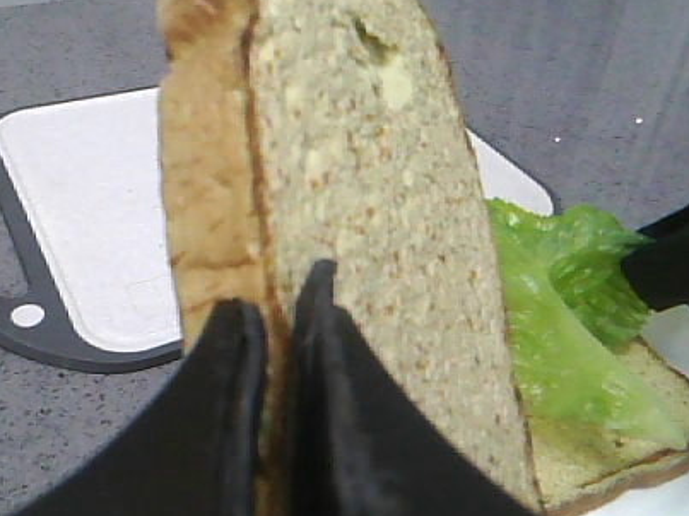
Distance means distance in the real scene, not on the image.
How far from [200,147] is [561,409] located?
10.75 inches

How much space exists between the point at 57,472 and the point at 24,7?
463 millimetres

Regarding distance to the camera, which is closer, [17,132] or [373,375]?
[373,375]

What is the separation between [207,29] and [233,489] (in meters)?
0.079

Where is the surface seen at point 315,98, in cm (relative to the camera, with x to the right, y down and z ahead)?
(-0.5, -2.7, 13.9)

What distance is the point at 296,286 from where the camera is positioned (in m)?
0.124

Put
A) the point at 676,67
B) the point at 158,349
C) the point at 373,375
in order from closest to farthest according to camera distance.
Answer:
1. the point at 373,375
2. the point at 158,349
3. the point at 676,67

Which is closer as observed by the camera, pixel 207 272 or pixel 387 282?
pixel 207 272

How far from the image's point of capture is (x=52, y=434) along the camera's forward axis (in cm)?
35.8

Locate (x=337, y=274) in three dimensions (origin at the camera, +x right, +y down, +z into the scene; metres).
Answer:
(-0.001, 0.003, 0.135)

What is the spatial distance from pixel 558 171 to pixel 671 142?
0.108m

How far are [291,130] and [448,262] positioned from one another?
57mm

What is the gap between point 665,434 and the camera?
1.205 feet

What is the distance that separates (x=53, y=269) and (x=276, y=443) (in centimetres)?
34.3

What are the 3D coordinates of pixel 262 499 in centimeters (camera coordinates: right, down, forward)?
(-1.1, 3.1, 11.1)

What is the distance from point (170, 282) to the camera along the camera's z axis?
430mm

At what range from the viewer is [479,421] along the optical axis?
0.176 m

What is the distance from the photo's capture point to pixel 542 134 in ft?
1.996

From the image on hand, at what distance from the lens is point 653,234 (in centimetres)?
40.0

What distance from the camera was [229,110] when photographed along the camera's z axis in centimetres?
12.3

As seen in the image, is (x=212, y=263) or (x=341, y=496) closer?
(x=341, y=496)

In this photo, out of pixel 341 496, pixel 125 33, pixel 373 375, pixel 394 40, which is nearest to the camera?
pixel 341 496

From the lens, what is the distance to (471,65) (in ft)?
2.243
